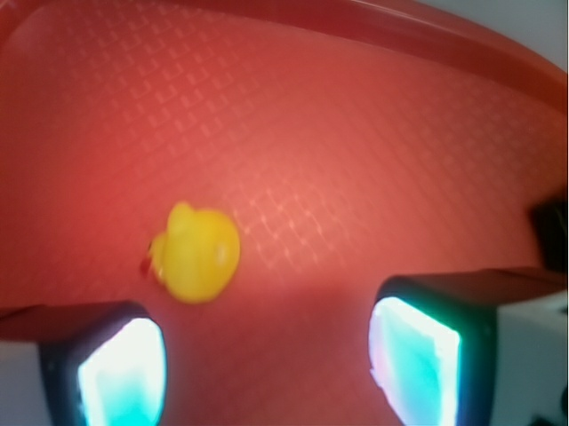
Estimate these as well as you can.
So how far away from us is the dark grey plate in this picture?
I can't see the dark grey plate here.
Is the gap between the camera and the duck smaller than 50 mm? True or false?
false
